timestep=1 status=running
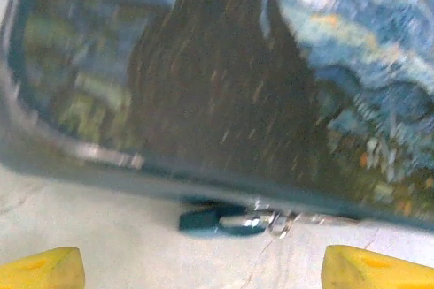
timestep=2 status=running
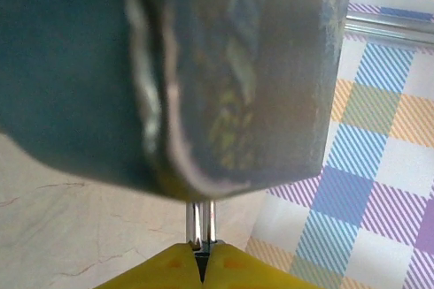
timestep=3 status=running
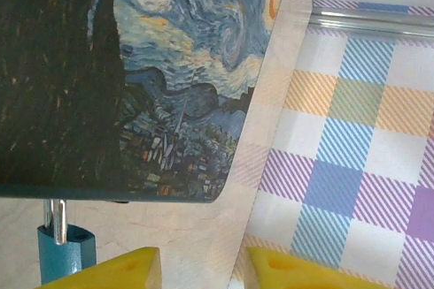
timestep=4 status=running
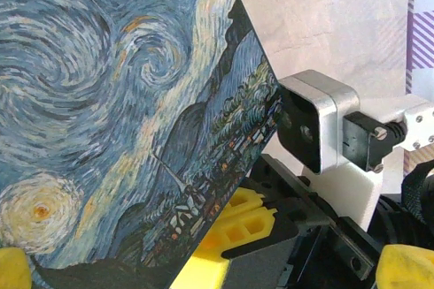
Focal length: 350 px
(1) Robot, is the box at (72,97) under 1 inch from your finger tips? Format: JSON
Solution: {"estimate": false}
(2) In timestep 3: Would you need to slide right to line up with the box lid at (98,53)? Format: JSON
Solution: {"estimate": false}
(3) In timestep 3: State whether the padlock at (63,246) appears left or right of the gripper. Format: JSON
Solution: {"estimate": "left"}
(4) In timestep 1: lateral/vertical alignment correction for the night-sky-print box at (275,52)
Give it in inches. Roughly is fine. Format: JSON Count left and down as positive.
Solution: {"left_in": -1, "down_in": -2}
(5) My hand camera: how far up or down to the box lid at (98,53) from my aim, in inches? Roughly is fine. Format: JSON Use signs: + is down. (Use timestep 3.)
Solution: {"down_in": -2}
